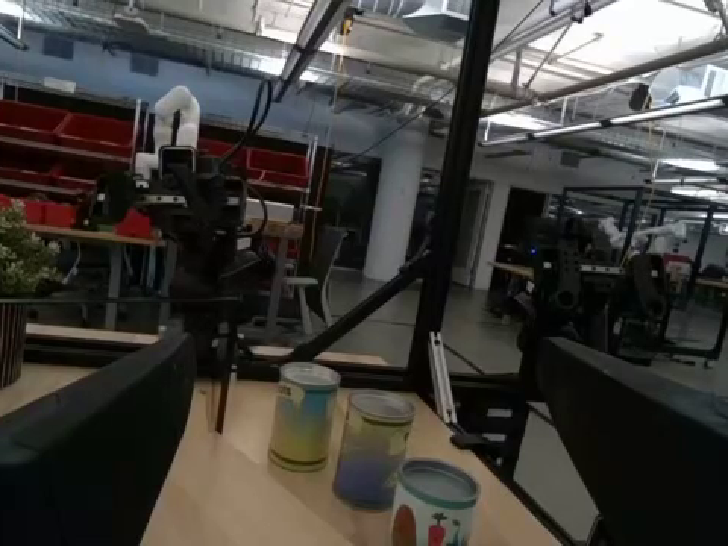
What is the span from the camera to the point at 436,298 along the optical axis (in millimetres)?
800

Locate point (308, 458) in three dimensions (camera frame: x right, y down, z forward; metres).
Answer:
(-0.059, 0.196, 0.513)

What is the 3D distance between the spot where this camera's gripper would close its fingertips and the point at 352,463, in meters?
0.396

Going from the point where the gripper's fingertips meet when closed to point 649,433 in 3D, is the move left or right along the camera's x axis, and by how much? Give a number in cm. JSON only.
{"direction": "right", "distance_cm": 4.2}

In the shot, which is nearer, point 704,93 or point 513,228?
point 704,93

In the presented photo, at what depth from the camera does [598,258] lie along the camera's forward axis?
751 millimetres

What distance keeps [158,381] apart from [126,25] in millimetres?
5171

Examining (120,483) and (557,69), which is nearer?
(120,483)

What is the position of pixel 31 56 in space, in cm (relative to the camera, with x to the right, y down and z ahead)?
(-305.0, -198.2, 429.5)

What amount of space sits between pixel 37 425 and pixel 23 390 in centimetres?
64.2

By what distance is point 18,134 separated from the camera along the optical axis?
3866 mm

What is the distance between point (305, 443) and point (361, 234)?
177.66 inches

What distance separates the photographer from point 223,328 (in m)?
0.735

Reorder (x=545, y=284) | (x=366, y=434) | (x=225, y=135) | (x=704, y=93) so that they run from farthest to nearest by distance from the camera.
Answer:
(x=225, y=135), (x=704, y=93), (x=545, y=284), (x=366, y=434)

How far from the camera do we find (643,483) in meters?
0.081

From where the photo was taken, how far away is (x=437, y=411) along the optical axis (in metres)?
0.757

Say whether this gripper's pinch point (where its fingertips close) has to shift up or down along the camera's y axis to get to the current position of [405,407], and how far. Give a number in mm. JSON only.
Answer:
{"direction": "down", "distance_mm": 112}

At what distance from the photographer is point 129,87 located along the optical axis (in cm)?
457.4

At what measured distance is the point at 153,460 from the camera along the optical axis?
8.3 cm

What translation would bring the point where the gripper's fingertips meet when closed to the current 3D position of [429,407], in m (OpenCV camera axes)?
(0.099, 0.191, 0.668)

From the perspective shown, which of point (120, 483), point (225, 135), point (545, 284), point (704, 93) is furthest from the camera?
point (225, 135)

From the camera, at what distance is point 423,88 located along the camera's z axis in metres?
4.868

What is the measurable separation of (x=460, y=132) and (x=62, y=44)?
5045mm

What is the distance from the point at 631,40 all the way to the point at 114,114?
4.323m

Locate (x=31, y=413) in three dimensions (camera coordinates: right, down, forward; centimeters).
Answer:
(-4.6, 1.9, 6.4)

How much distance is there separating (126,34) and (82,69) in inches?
21.34

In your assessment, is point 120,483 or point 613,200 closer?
point 120,483
